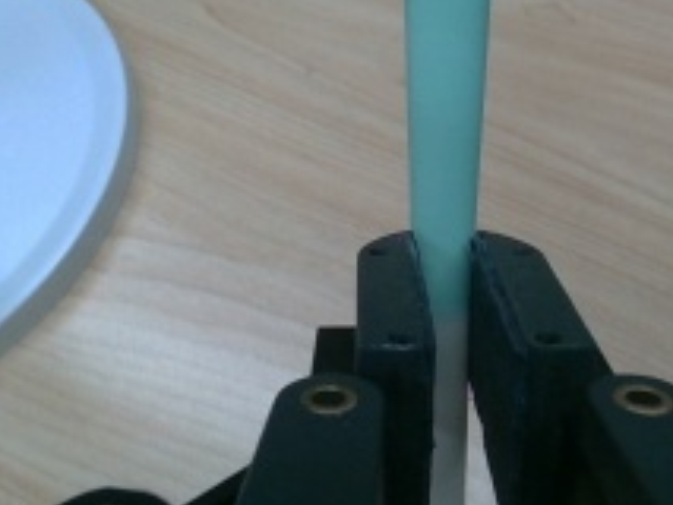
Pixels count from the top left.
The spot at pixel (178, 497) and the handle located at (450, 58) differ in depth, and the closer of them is the handle located at (450, 58).
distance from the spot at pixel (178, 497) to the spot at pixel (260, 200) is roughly 10 centimeters
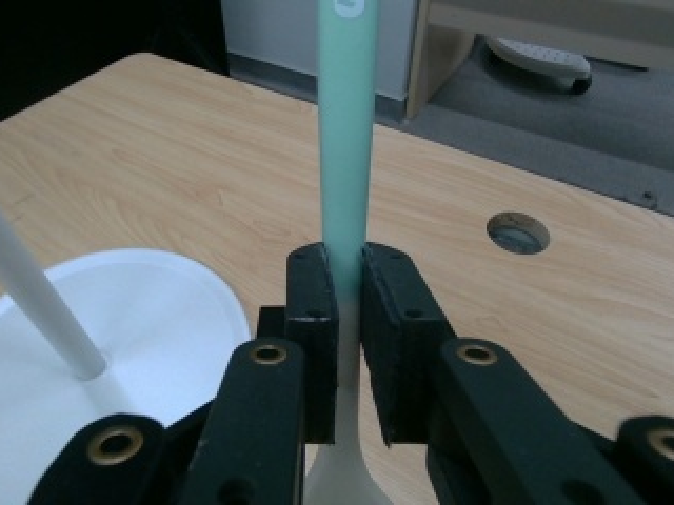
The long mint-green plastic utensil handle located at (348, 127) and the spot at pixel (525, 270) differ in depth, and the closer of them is the long mint-green plastic utensil handle located at (348, 127).
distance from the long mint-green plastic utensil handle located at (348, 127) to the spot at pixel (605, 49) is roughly 134 centimeters
